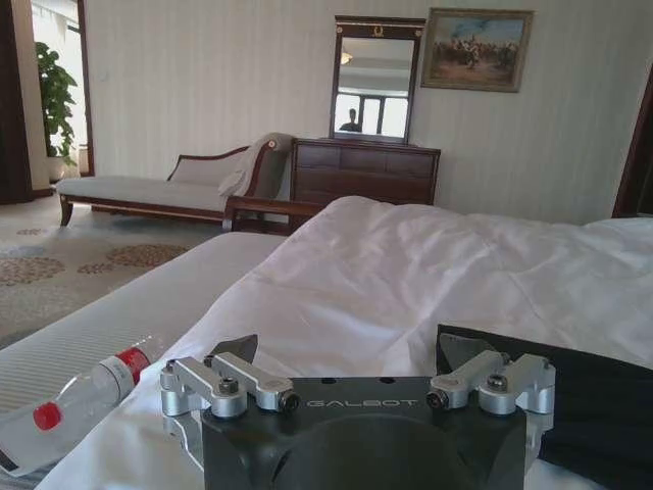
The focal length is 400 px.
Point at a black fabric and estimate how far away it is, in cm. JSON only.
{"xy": [599, 438], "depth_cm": 35.0}
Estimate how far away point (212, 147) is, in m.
3.751
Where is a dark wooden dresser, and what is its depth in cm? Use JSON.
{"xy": [332, 168], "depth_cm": 318.5}
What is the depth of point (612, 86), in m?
3.189
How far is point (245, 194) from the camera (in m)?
3.054
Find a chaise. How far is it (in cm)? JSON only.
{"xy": [196, 191], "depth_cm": 331.2}
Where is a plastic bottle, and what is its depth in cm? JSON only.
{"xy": [109, 383], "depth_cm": 56.4}
